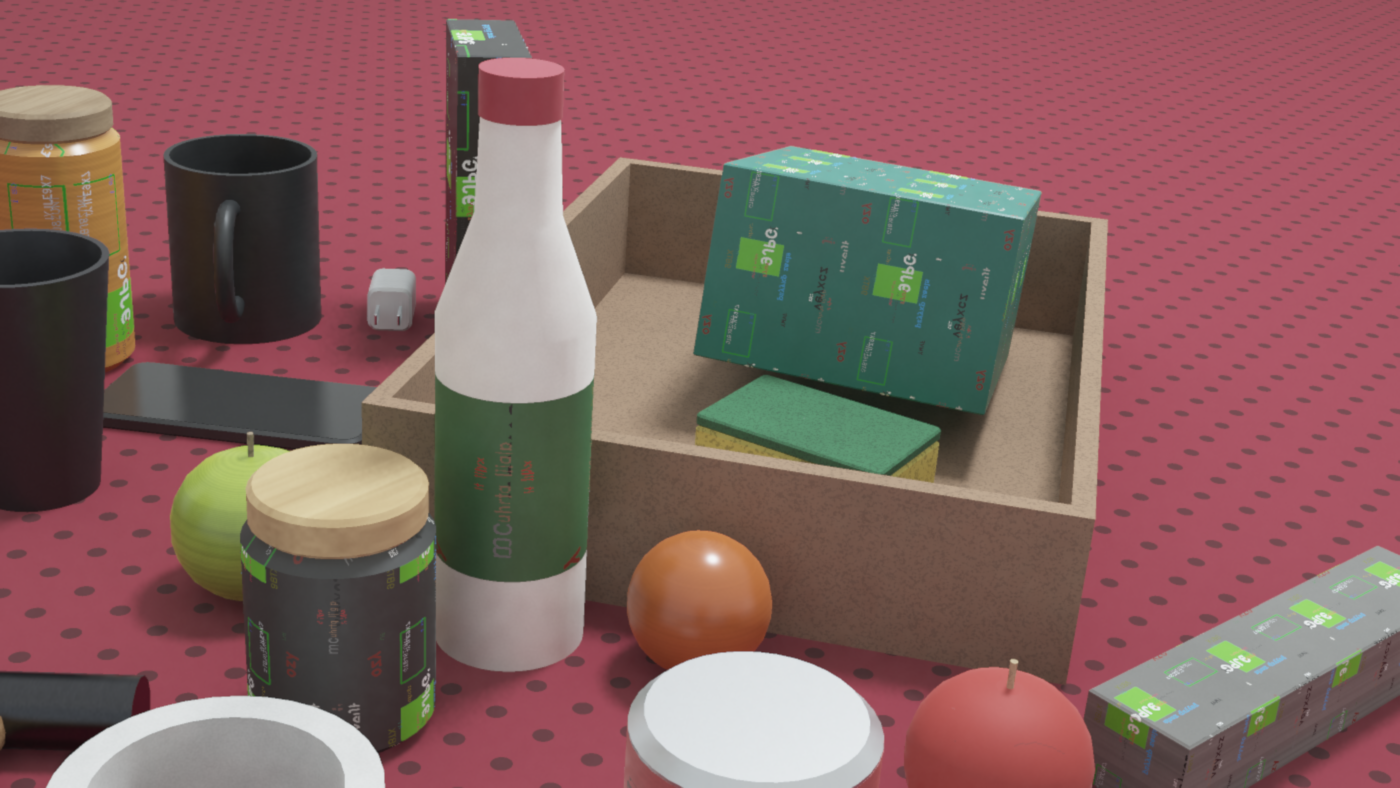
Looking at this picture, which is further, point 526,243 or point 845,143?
point 845,143

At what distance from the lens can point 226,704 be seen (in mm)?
554

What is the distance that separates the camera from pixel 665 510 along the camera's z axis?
0.696 metres

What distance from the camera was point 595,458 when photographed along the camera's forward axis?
0.694 meters

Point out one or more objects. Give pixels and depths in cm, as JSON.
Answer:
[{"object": "box", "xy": [866, 275], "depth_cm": 83.5}, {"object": "phone", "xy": [234, 406], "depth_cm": 85.5}]

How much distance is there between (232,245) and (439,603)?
0.308 m

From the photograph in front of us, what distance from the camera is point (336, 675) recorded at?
0.588m

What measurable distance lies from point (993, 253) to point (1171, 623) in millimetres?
196

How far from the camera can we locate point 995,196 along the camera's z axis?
89.7cm

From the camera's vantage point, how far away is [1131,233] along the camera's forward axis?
1.243 meters

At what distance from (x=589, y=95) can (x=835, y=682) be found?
3.676ft

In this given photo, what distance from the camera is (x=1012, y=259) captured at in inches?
32.14

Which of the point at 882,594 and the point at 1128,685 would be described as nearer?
the point at 1128,685

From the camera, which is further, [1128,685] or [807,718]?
[1128,685]

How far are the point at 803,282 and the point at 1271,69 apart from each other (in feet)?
3.750

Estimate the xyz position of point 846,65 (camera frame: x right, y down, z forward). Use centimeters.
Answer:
(14.5, -32.4, 168.9)

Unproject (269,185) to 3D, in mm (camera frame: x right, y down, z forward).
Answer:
(-231, -112, 919)

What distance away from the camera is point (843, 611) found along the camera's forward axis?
0.695 metres
